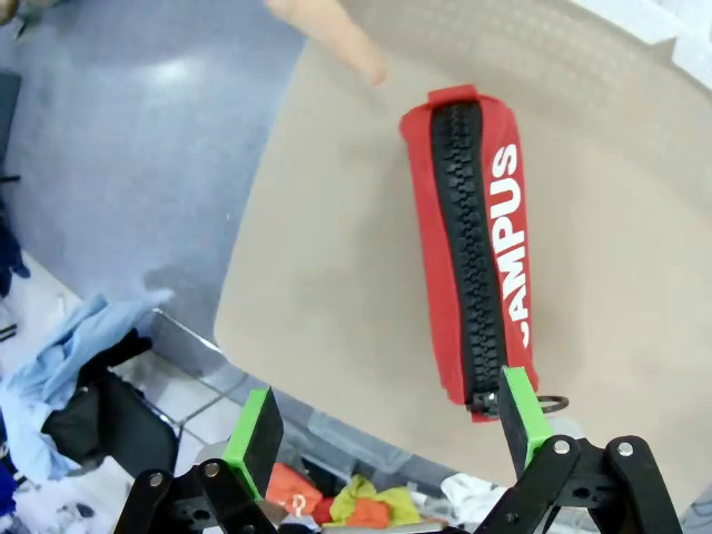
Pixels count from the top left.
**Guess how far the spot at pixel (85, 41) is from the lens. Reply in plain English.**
1.35 metres from the camera.

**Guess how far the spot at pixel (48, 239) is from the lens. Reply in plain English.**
1.66 metres from the camera.

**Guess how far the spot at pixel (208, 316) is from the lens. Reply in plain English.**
1.49 metres from the camera.

